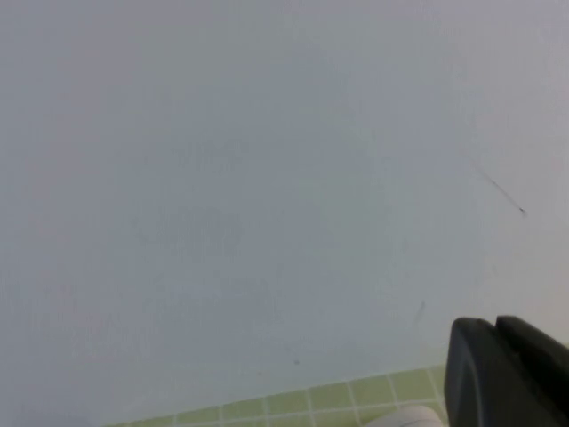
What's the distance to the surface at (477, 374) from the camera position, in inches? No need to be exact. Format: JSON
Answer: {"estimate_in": 3}
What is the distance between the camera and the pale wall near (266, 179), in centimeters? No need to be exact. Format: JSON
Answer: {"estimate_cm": 47}
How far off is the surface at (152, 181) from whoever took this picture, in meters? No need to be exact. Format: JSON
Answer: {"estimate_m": 0.44}
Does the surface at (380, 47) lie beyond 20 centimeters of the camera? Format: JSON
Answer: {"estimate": true}
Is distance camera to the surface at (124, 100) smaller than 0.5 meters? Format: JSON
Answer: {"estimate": true}
